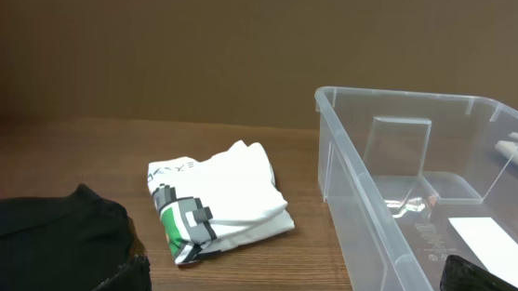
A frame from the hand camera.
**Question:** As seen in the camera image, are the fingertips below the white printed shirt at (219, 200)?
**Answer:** yes

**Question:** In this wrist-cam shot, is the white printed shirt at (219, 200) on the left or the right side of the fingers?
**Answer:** left

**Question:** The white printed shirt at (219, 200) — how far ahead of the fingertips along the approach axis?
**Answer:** 21.5 centimetres

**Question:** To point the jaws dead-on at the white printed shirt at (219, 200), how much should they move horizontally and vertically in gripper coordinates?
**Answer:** left: 8.9 centimetres / down: 11.4 centimetres

